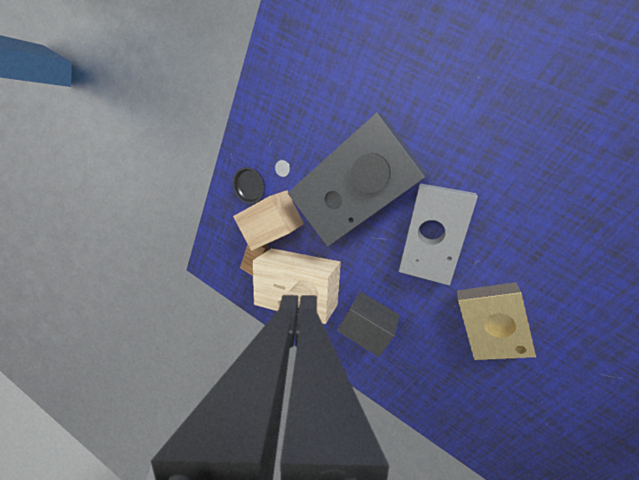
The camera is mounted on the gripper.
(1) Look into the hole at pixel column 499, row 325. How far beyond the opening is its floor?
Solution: 13 mm
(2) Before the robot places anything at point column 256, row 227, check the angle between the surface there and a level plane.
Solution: 0 deg
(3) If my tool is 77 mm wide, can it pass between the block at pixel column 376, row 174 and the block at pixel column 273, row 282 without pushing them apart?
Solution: Nope
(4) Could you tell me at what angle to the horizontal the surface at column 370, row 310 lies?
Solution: 90 deg
